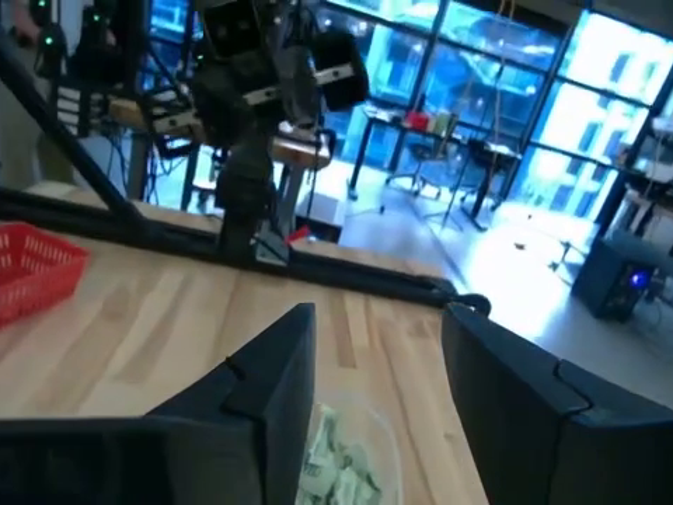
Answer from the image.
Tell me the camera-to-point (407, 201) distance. 4.67 metres
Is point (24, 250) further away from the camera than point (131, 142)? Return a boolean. false
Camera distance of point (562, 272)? 3.85 metres
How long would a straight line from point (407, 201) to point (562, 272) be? 1.62 metres
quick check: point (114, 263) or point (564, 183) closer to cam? point (114, 263)
